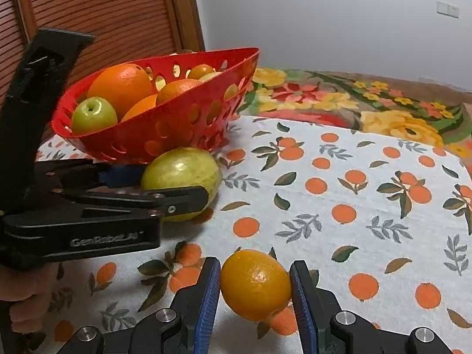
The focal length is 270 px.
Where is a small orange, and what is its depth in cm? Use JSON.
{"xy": [255, 285], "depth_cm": 11.1}
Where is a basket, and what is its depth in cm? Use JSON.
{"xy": [157, 135], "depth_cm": 19.6}
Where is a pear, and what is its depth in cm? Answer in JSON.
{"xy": [181, 174], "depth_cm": 19.5}
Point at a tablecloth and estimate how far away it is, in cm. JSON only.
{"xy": [392, 213], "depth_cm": 20.5}
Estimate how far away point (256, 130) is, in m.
0.323
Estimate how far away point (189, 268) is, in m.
0.190
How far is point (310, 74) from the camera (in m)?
1.224
